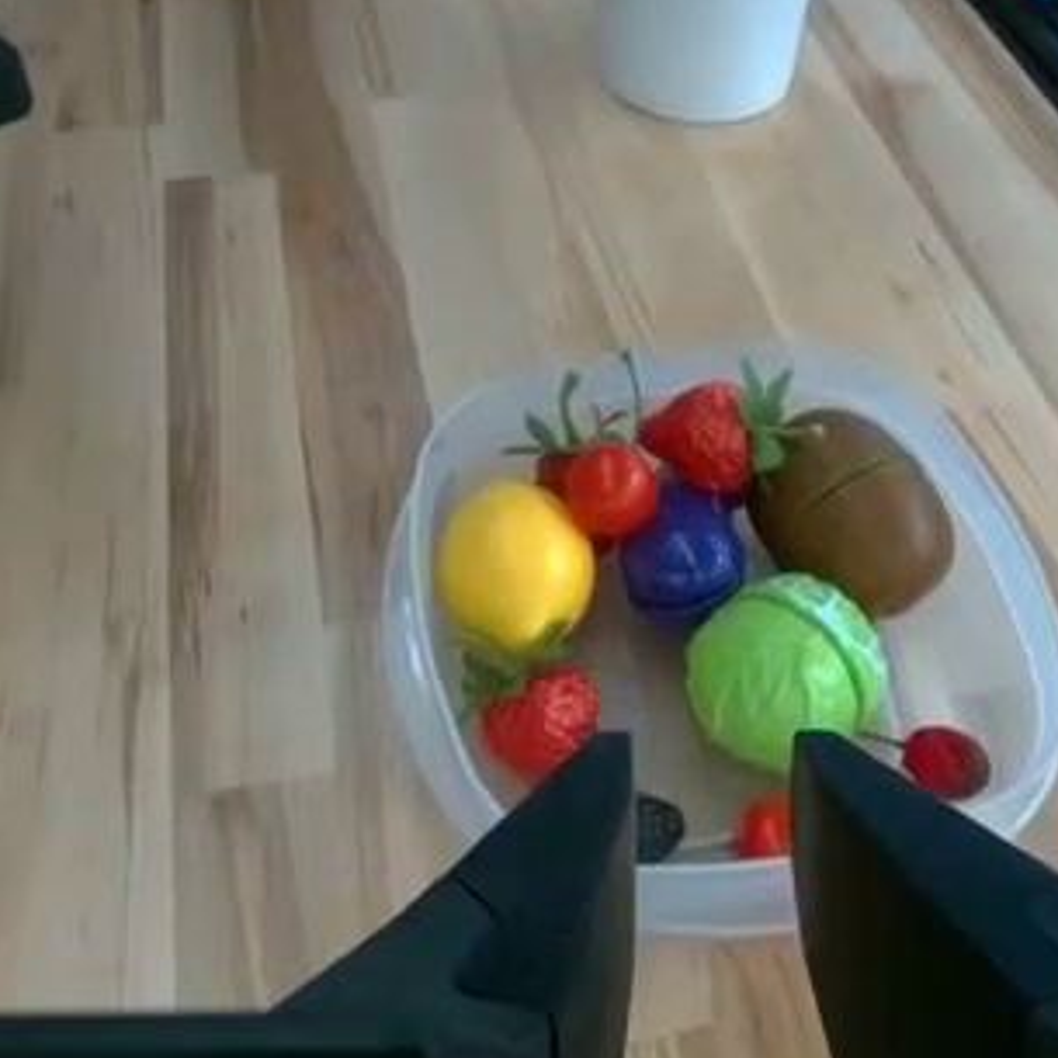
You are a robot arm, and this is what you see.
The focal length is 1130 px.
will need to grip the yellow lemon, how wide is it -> 4.1 centimeters.
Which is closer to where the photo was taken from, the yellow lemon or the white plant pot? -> The yellow lemon.
